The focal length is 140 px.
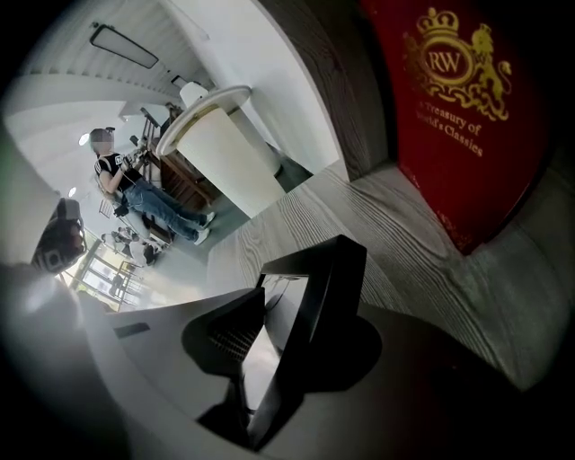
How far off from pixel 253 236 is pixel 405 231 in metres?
0.23

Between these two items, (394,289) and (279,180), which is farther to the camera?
(279,180)

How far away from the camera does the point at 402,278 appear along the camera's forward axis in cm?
10.1

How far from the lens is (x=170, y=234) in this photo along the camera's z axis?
2231mm

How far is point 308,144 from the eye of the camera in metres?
0.62

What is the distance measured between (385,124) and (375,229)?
16.3cm

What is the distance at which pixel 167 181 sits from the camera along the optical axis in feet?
7.69

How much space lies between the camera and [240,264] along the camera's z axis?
22.5 centimetres

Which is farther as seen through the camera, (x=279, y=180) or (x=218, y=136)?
(x=279, y=180)

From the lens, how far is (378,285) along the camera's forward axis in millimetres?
111

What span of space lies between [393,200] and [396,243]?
0.198ft

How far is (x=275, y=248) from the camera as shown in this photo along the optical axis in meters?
0.21

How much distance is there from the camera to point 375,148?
0.557 ft

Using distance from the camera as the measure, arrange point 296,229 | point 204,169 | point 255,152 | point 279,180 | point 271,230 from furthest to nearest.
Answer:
point 279,180 > point 255,152 > point 204,169 > point 271,230 > point 296,229

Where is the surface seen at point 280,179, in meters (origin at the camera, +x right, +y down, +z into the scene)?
(-0.060, -0.481, 1.337)

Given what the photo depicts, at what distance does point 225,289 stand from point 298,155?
997mm

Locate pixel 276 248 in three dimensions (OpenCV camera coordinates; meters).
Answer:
(-0.016, 0.034, 0.205)

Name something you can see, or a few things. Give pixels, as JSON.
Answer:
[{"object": "red book", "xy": [466, 118]}, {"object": "person", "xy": [135, 179]}]
